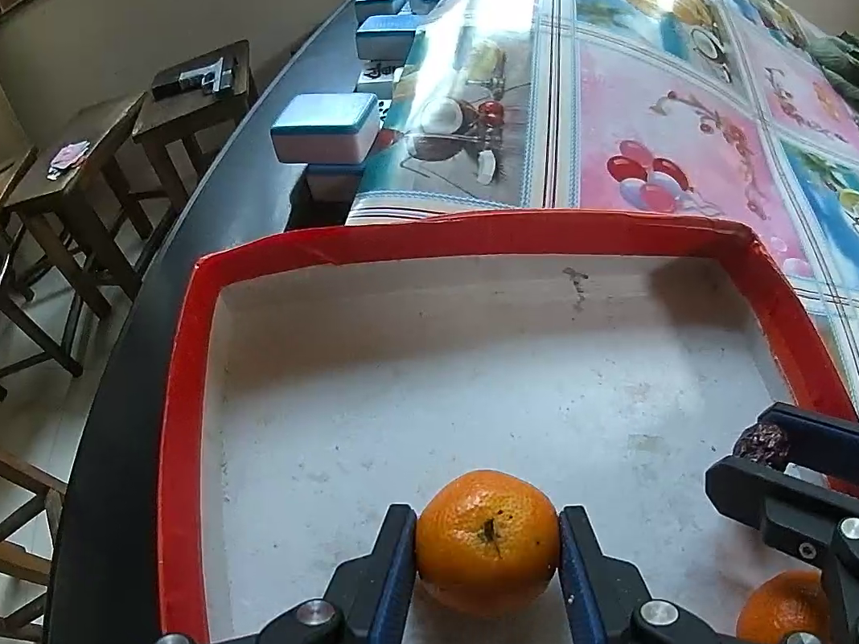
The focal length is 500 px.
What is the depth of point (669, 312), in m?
0.177
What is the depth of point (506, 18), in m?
0.218
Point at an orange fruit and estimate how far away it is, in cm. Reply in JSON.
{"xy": [489, 531], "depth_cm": 10.5}
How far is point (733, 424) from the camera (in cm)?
15.8
